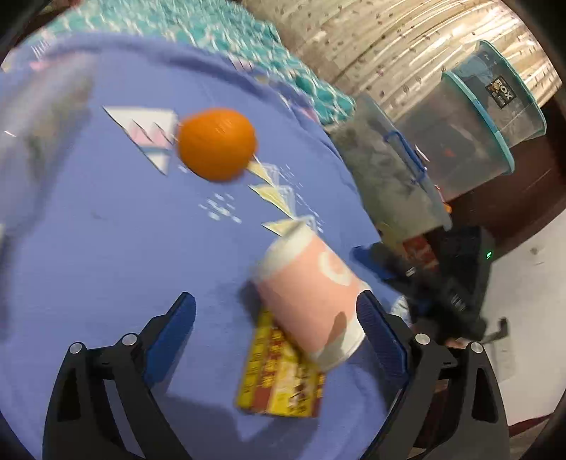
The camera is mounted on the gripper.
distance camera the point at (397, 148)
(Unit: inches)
approx. 19.2 in
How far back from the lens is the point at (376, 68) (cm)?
approx. 90.0 cm
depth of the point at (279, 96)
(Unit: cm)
approx. 42.7 cm
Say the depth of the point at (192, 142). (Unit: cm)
approx. 17.7 cm
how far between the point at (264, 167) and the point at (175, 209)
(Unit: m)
approx. 0.143 m
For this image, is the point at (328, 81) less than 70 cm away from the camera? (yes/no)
no
